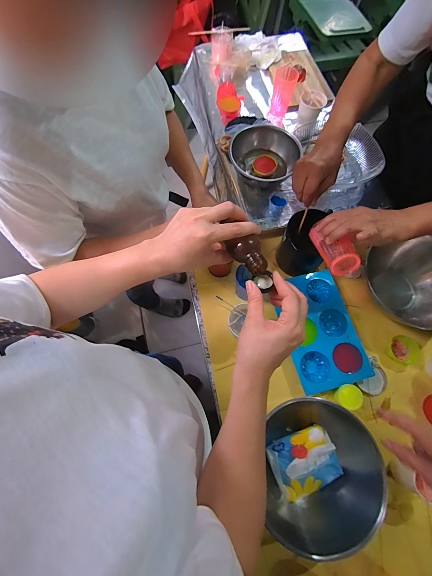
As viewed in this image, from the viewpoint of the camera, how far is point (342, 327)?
616 mm

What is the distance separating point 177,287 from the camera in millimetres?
1383

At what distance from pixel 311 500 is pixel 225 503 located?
336 millimetres

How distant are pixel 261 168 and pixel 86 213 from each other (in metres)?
0.481

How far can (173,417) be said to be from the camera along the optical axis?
29.4cm

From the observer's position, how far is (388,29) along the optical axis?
510 millimetres

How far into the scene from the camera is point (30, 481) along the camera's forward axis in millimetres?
163

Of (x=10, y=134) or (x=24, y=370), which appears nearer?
(x=24, y=370)

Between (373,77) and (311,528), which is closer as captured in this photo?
(311,528)

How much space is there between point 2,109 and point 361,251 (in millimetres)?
727

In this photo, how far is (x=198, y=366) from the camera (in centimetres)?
128.0

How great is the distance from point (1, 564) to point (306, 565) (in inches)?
22.79

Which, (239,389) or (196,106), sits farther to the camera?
(196,106)

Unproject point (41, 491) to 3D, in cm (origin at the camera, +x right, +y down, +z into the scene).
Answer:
(-10.7, 12.5, 16.3)

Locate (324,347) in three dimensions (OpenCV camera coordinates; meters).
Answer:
(0.242, 0.132, 0.593)

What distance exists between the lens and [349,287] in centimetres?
67.5

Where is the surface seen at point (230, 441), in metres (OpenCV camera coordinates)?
(0.016, 0.175, 0.303)

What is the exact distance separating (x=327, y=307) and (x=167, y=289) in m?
0.913

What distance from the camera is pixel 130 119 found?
0.459 metres

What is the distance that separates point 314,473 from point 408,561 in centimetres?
22.6

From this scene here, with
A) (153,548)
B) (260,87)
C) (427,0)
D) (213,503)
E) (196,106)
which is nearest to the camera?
(153,548)

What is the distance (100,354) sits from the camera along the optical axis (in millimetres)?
276

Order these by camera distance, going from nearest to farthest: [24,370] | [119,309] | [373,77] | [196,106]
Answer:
[24,370]
[373,77]
[196,106]
[119,309]
